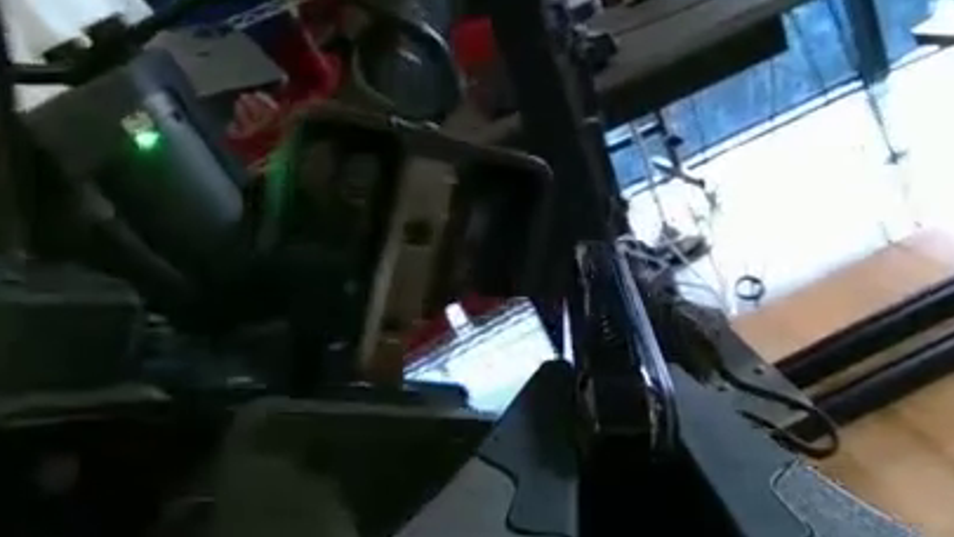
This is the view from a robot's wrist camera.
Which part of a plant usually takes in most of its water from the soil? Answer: The roots
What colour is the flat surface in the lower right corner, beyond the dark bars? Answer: Orange-brown
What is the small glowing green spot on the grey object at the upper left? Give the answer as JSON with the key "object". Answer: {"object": "a small light"}
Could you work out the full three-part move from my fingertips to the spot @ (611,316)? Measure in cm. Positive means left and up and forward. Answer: [0.4, 1.9, -1.4]
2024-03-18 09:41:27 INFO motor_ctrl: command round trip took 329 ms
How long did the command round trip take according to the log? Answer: The command round trip took 329 ms.
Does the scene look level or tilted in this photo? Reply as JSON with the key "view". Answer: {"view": "tilted"}
